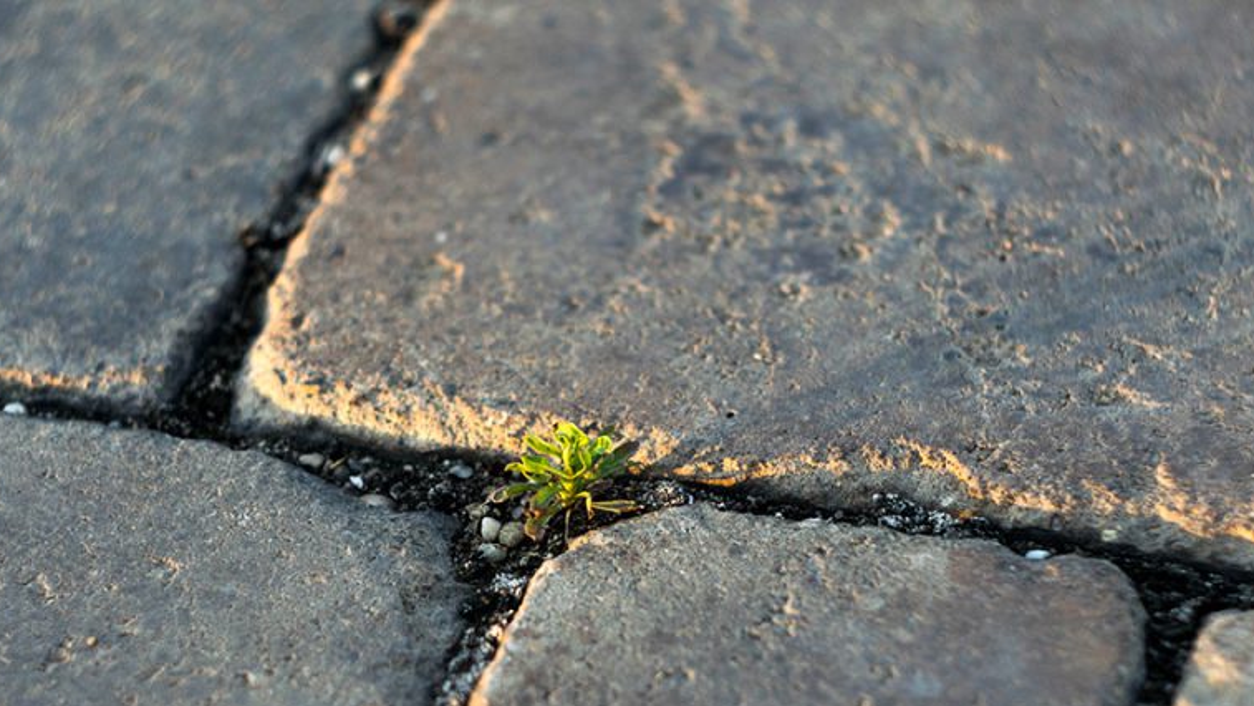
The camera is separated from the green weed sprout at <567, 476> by 36.0 centimeters.
